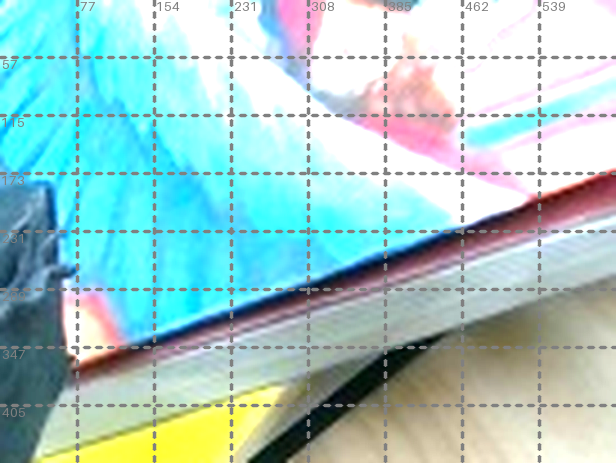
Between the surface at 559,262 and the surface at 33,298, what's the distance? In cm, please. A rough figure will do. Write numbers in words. eight centimetres
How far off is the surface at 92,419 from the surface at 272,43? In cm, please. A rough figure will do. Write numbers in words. six centimetres
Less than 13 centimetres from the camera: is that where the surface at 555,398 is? no
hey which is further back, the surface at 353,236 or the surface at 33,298 the surface at 353,236
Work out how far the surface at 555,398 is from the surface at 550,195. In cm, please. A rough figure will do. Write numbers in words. nine centimetres
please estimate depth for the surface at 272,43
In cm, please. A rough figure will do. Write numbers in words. fourteen centimetres
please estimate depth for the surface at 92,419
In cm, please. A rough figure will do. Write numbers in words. thirteen centimetres
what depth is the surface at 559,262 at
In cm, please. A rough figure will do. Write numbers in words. thirteen centimetres
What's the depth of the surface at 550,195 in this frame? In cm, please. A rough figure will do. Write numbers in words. twelve centimetres
